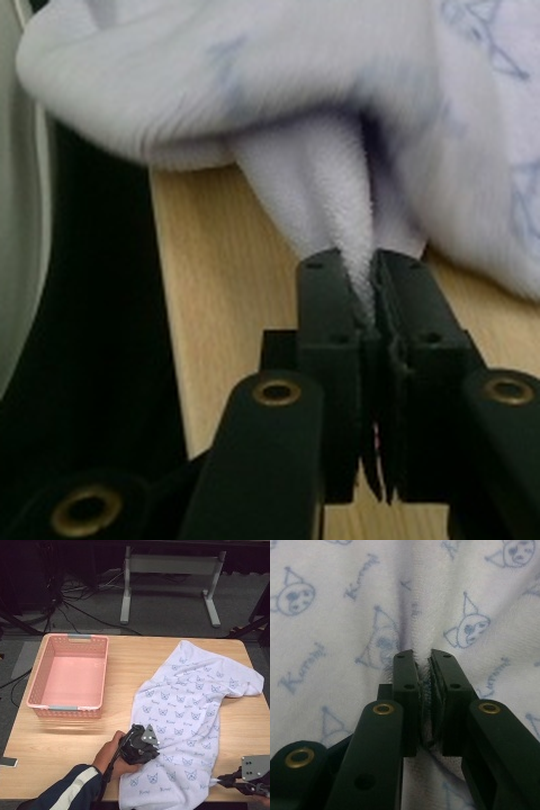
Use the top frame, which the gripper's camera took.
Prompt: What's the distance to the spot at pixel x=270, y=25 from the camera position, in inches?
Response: about 4.6 in

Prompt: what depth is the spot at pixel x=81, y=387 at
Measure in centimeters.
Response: about 19.9 cm

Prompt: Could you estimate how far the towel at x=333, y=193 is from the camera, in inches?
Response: about 4.7 in

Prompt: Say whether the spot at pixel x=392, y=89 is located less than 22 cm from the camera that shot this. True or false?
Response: true

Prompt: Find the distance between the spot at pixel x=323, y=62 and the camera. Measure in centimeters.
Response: about 10.9 cm

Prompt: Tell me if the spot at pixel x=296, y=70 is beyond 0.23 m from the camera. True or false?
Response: false

